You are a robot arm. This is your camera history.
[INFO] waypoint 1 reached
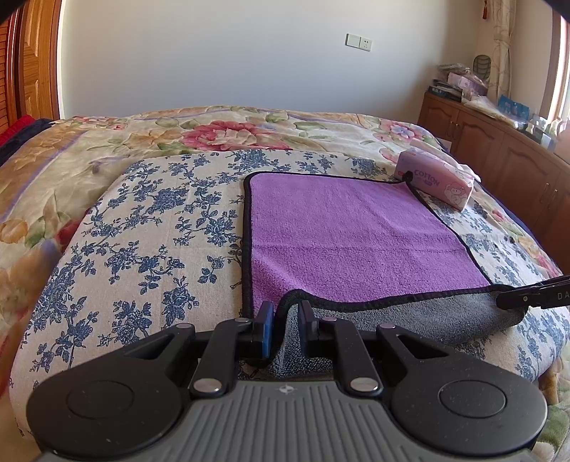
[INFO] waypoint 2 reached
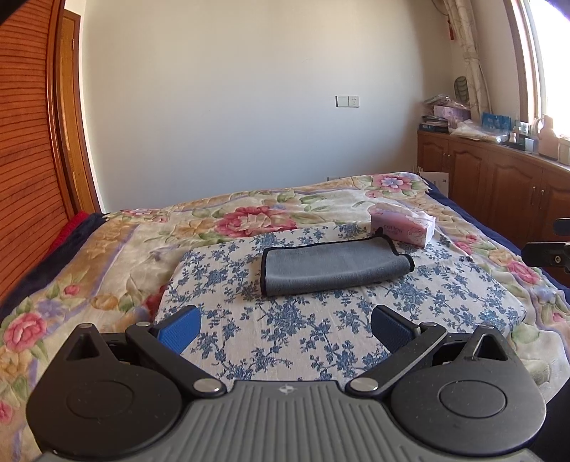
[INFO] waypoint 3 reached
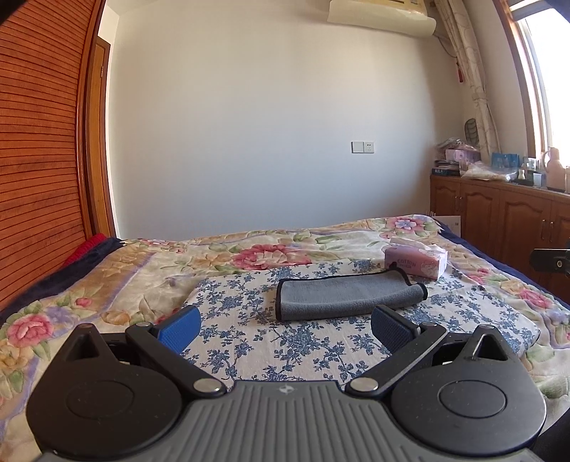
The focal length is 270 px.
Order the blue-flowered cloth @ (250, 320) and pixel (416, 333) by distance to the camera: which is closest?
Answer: pixel (416, 333)
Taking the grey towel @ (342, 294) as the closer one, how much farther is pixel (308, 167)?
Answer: about 120.6 centimeters
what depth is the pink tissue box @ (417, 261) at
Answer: about 57.1 centimeters
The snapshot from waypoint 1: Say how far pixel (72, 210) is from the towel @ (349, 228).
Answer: about 38.5 centimeters
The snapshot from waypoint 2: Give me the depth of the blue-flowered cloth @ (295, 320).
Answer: about 39.2 centimeters
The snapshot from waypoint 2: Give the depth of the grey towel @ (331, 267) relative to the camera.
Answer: about 50.7 centimeters
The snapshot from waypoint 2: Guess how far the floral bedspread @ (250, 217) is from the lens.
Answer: about 86.7 centimeters
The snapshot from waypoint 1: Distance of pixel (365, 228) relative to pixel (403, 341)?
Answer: about 21.8 centimeters
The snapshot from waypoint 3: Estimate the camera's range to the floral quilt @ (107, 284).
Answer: about 58.8 centimeters
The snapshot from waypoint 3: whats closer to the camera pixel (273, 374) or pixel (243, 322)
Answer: pixel (273, 374)
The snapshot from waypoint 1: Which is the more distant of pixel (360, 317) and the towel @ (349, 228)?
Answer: the towel @ (349, 228)
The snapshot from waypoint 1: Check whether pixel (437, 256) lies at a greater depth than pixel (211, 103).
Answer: no
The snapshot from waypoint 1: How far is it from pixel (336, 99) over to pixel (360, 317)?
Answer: about 158.2 centimeters
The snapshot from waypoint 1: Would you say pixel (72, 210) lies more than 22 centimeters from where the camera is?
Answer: yes
